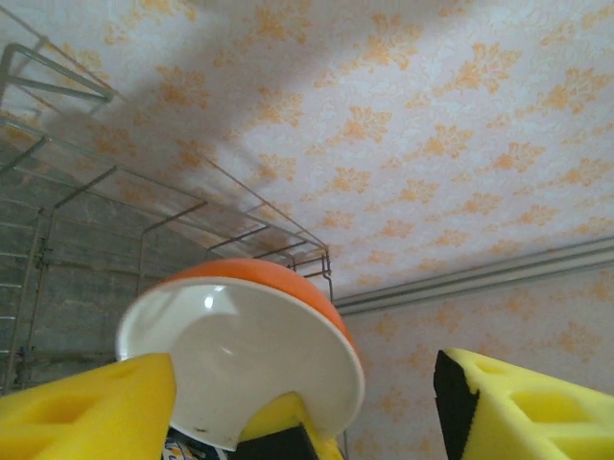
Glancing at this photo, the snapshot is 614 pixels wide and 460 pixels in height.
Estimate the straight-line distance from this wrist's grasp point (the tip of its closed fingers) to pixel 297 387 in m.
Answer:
0.12

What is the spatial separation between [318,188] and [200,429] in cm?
35.0

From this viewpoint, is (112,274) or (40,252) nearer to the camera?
(40,252)

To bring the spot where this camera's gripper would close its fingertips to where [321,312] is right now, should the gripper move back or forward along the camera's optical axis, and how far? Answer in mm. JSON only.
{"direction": "forward", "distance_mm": 71}

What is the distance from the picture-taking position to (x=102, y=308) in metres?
0.46

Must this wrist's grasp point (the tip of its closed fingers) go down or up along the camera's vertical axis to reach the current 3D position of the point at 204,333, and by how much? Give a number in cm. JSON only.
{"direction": "down", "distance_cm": 2.0}

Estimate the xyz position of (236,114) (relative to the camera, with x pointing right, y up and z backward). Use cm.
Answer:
(-6.9, 12.1, -39.3)

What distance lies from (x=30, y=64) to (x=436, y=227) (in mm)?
530

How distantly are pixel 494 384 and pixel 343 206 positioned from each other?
0.47m

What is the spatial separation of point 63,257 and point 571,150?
0.60m

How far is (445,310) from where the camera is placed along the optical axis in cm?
70.4

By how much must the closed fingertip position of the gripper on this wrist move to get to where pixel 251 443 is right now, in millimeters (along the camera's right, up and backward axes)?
(-25, -68, -87)

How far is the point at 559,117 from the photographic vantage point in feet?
1.26

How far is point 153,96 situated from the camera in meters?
0.37

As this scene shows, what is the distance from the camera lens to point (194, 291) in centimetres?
18.4

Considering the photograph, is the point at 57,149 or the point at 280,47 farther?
the point at 57,149

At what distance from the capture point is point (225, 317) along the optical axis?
198 millimetres

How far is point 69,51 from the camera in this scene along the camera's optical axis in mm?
333

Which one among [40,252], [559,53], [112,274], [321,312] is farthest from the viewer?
[112,274]

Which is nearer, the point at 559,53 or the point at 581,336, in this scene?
the point at 559,53

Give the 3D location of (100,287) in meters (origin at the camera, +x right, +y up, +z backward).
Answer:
(-0.251, -0.071, -0.466)

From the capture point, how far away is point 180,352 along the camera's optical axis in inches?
7.79

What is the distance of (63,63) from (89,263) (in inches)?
9.17

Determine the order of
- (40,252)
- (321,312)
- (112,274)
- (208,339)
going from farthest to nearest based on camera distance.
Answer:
(112,274) > (40,252) > (208,339) > (321,312)

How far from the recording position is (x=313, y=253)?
65.2cm

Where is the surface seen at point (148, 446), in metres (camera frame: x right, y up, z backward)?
(-0.031, -0.044, -0.076)

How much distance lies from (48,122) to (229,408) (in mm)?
376
